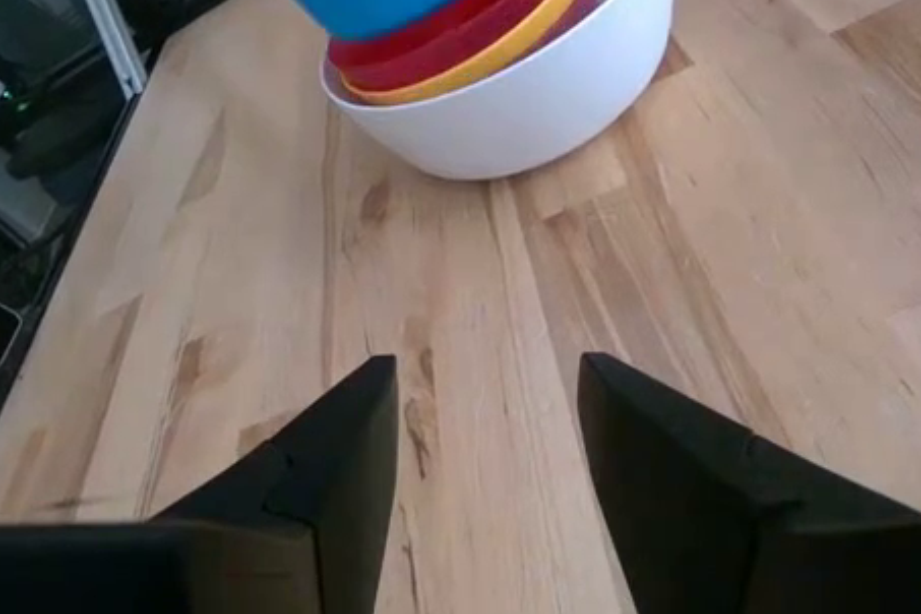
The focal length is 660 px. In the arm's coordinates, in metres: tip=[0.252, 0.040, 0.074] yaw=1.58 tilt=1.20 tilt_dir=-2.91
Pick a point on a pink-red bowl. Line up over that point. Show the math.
Pink-red bowl: at (454, 17)
Where the gripper would land: (649, 568)
Gap right in the image ≈ -0.009 m
Gap up in the image ≈ 0.172 m
Image right, in the arm's axes = (cos(yaw), sin(yaw)) = (cos(1.58), sin(1.58)) = (-0.009, 1.000)
Image up, in the arm's axes = (-sin(yaw), cos(yaw)) = (-1.000, -0.009)
Move = gap right * image right + gap up * image up = -0.009 * (-0.009, 1.000) + 0.172 * (-1.000, -0.009) = (-0.172, -0.011) m
Goal = tip + move = (0.252, 0.040) + (-0.172, -0.011) = (0.080, 0.029) m
Length of the move = sqrt((-0.172)^2 + (-0.011)^2) = 0.172 m
Already lined up (within 0.02 m)? 0.172 >= 0.02, so no
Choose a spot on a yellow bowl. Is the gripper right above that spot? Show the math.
Yellow bowl: at (490, 55)
Where the gripper would land: (649, 568)
Gap right in the image ≈ -0.002 m
Gap up in the image ≈ 0.158 m
Image right, in the arm's axes = (cos(yaw), sin(yaw)) = (cos(1.58), sin(1.58)) = (-0.009, 1.000)
Image up, in the arm's axes = (-sin(yaw), cos(yaw)) = (-1.000, -0.009)
Move = gap right * image right + gap up * image up = -0.002 * (-0.009, 1.000) + 0.158 * (-1.000, -0.009) = (-0.158, -0.003) m
Goal = tip + move = (0.252, 0.040) + (-0.158, -0.003) = (0.094, 0.037) m
Length of the move = sqrt((-0.158)^2 + (-0.003)^2) = 0.158 m
Lined up (within 0.02 m)? 0.158 >= 0.02, so no
